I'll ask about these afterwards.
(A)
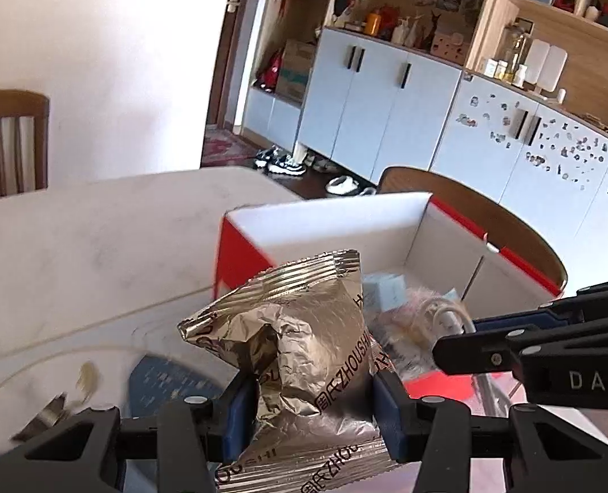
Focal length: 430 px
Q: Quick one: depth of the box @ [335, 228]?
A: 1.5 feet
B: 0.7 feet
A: A
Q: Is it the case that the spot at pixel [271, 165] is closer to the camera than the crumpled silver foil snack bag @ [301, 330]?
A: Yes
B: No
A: B
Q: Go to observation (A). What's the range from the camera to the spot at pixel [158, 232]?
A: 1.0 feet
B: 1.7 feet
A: B
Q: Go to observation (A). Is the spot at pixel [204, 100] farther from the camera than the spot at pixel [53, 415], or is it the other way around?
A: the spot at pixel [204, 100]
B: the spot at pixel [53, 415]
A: A
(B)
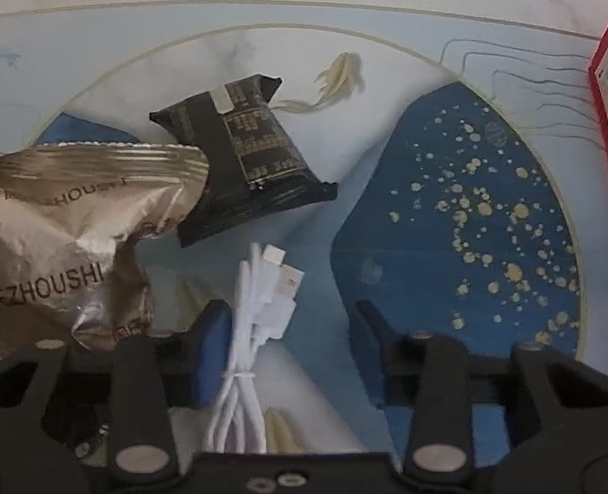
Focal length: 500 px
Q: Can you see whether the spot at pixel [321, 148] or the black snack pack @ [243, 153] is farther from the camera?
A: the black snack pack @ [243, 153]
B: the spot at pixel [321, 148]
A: B
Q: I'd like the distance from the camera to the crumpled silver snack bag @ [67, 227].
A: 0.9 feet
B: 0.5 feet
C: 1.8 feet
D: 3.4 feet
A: B
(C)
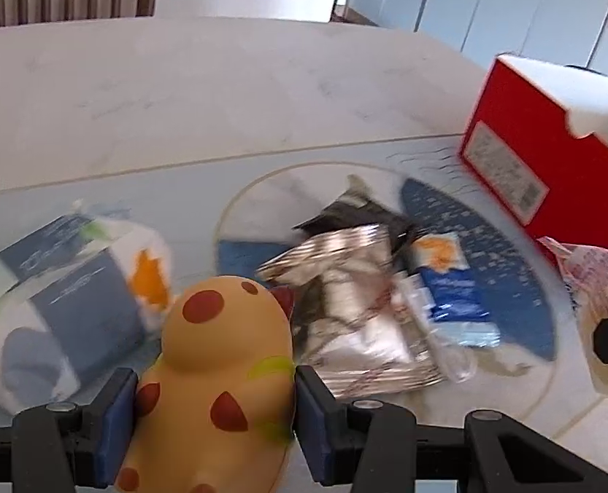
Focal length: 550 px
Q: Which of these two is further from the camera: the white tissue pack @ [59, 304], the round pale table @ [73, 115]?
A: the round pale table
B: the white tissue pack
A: A
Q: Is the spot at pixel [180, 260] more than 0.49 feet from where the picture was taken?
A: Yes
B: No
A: A
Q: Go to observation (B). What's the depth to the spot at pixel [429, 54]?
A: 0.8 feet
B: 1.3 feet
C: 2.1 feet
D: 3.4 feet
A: A
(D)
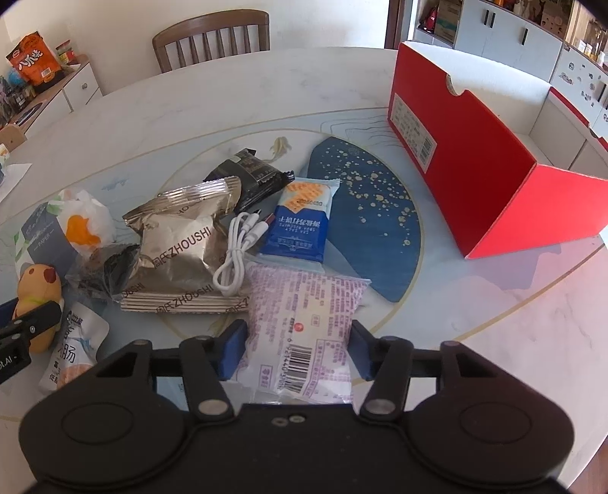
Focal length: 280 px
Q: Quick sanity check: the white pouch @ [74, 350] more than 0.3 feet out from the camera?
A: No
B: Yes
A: B
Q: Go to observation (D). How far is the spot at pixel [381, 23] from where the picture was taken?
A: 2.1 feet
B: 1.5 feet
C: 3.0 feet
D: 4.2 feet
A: C
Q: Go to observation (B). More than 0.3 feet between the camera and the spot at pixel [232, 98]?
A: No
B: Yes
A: B
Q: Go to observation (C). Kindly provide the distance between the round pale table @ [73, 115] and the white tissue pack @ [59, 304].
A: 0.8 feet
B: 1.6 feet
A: A
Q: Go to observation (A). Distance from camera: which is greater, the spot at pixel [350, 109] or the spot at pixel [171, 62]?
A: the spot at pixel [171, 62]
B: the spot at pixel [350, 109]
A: B
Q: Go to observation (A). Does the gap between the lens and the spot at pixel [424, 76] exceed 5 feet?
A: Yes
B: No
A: A
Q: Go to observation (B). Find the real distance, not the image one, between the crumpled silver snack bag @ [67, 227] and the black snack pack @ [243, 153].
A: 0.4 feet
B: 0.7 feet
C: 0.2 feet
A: C
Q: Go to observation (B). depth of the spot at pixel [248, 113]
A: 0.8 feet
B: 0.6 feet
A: B
